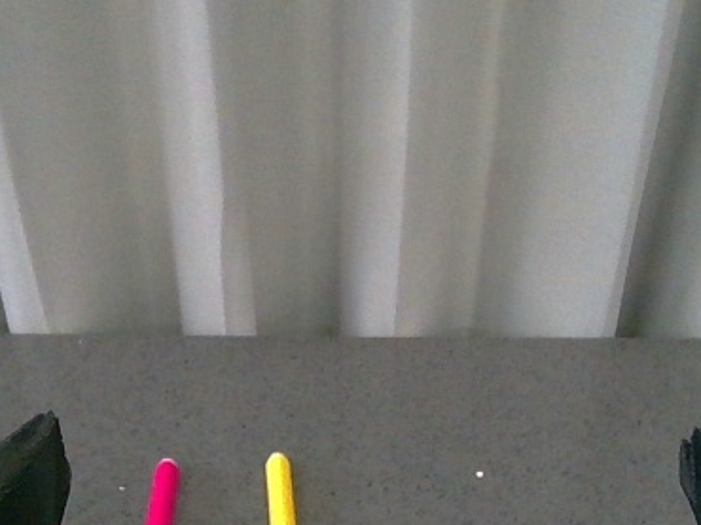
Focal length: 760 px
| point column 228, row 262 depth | 0.61 m |
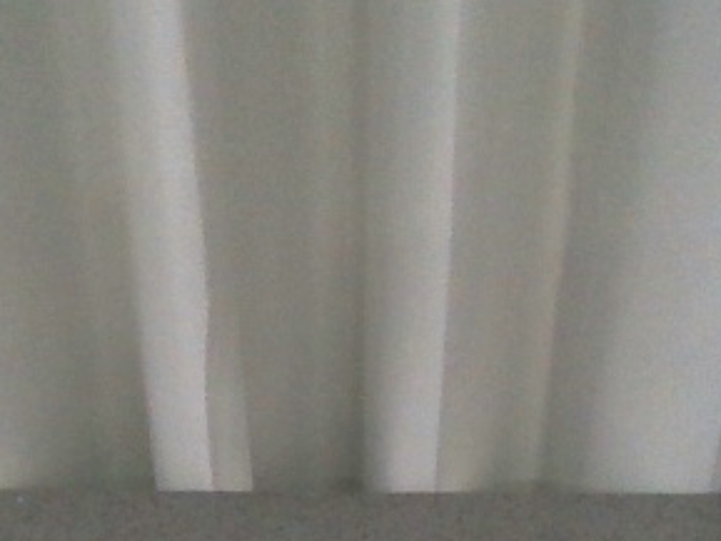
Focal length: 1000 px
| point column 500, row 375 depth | 0.65 m |
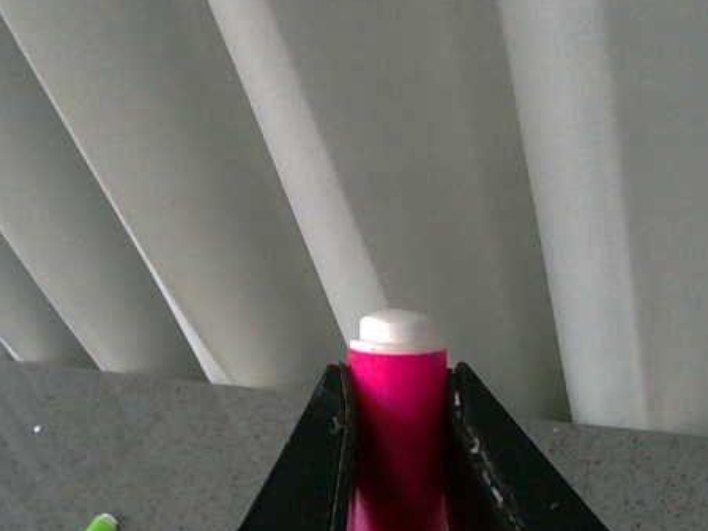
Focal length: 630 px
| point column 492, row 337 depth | 0.44 m |
